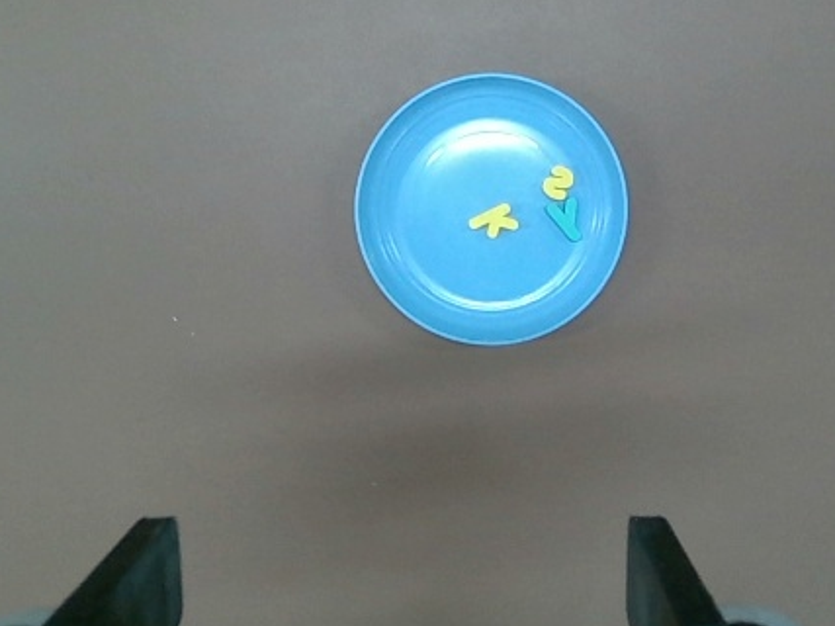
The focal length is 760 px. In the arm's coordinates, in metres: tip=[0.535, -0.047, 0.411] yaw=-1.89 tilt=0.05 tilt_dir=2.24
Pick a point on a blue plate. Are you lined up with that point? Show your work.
Blue plate: at (493, 180)
Spot straight below the gripper: (456, 258)
Error right in the picture ≈ 0.029 m
Error up in the picture ≈ 0.057 m
Picture right, in the arm's axes = (cos(yaw), sin(yaw)) = (cos(-1.89), sin(-1.89)) = (-0.314, -0.949)
Picture up, in the arm's axes = (-sin(yaw), cos(yaw)) = (0.949, -0.314)
Move = error right × picture right + error up × picture up = 0.029 × (-0.314, -0.949) + 0.057 × (0.949, -0.314) = (0.045, -0.045) m
Target = tip + move = (0.535, -0.047) + (0.045, -0.045) = (0.580, -0.092) m
Distance to move = √(0.045² + (-0.045)²) = 0.064 m
Lined up (within 0.02 m)? 0.064 ≥ 0.02, so no
